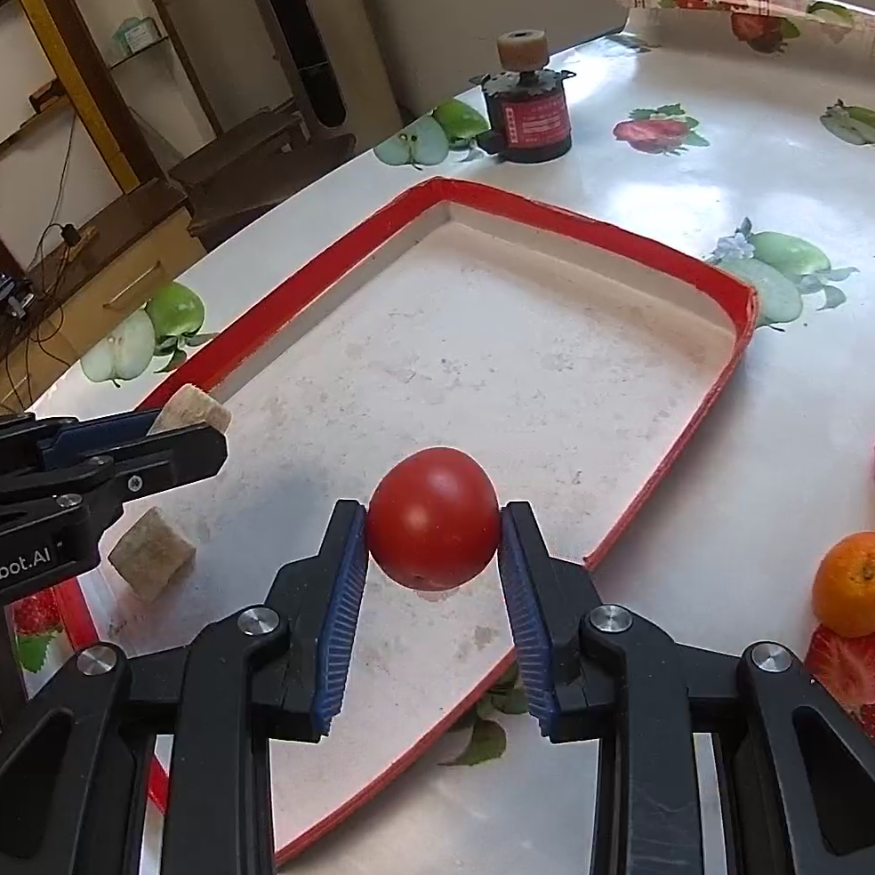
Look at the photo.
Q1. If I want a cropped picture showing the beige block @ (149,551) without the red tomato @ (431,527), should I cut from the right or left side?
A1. Right.

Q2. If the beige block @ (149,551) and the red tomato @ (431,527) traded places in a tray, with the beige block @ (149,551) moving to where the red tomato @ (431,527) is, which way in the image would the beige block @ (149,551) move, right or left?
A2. Right.

